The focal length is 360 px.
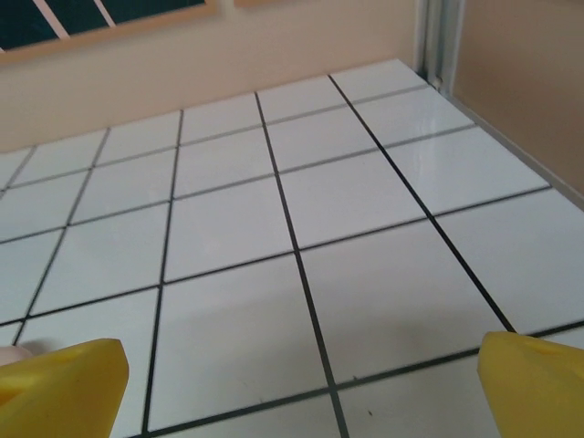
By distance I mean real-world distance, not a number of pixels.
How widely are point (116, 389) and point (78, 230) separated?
278 millimetres

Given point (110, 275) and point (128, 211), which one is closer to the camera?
point (110, 275)

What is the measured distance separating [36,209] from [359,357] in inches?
13.70

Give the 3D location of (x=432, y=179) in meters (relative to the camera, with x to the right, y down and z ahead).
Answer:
(0.114, -0.035, 0.292)

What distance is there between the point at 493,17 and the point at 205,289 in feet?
1.301

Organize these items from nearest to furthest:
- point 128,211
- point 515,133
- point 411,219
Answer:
1. point 411,219
2. point 128,211
3. point 515,133

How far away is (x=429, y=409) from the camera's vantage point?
0.171 m

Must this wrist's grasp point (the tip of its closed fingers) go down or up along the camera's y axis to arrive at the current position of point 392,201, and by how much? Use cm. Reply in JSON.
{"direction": "up", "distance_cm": 5.1}

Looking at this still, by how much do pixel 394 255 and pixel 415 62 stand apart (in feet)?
1.163

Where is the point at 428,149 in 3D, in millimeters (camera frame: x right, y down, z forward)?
(123, -66, 323)

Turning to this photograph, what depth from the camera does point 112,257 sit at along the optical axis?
0.288m

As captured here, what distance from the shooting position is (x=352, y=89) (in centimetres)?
43.5

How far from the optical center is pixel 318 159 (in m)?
0.340

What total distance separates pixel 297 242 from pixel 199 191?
12.1cm

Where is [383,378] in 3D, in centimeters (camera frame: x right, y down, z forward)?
(4.8, 8.0, 18.5)

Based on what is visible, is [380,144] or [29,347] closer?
[29,347]

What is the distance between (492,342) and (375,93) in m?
0.382

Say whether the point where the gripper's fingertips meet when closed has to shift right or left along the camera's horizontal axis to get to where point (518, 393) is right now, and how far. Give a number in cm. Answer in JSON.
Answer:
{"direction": "right", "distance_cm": 4.7}

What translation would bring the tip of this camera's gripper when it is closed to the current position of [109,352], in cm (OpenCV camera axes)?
(-4.7, -0.3, -0.6)

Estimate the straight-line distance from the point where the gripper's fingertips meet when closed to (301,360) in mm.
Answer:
115

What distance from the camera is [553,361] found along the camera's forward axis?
71mm

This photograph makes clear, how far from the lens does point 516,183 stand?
10.72 inches

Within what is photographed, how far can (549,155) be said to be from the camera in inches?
12.92

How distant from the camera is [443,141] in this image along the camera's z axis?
32.8 cm

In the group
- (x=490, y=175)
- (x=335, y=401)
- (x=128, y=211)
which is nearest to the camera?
(x=335, y=401)

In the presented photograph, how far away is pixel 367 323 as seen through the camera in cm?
21.0
